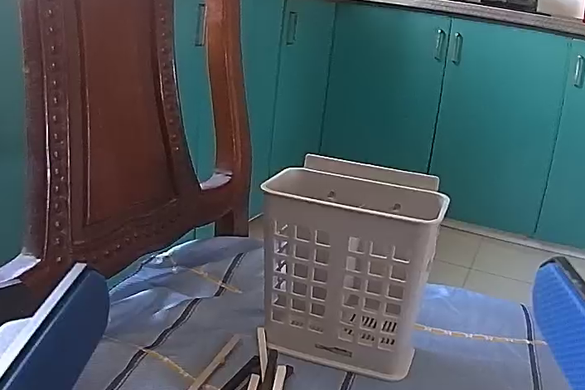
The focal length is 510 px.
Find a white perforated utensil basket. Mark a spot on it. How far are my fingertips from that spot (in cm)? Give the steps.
Where the fingertips would meet: pixel (327, 262), depth: about 12.9 cm
White perforated utensil basket: pixel (350, 242), depth: about 38.6 cm
Forward = object depth - fingertip depth = 38.6 - 12.9 = 25.7 cm
Right of the fingertips: about 2.0 cm
Down from the fingertips: about 5.7 cm
Distance = sqrt(forward^2 + right^2 + down^2) = sqrt(25.7^2 + 2.0^2 + 5.7^2) = 26.4 cm
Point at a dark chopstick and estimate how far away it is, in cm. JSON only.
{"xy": [235, 385], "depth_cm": 37.2}
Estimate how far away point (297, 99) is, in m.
1.71
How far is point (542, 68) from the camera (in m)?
1.58
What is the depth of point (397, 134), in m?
1.83
